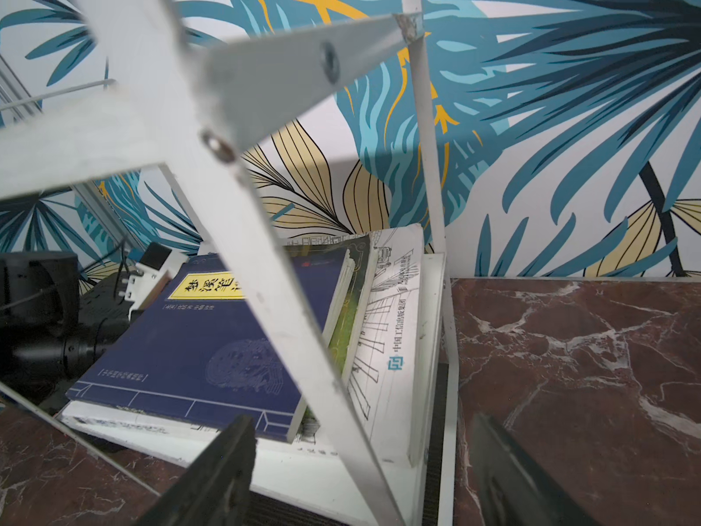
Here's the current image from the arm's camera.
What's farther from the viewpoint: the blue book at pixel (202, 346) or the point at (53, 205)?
the point at (53, 205)
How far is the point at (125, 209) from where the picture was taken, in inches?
approx. 28.8 inches
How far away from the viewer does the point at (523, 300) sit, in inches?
approx. 16.8 inches
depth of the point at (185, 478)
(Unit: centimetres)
approx. 6.9 centimetres
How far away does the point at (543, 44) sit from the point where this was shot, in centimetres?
approx. 32.3 centimetres
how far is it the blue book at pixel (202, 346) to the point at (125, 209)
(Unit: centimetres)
approx. 69.9 centimetres
